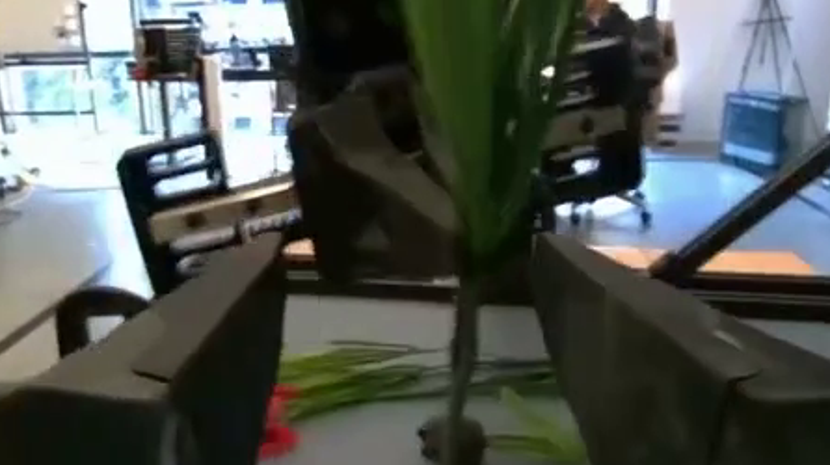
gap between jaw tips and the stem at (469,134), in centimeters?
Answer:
The stem at (469,134) is 2.7 cm away.
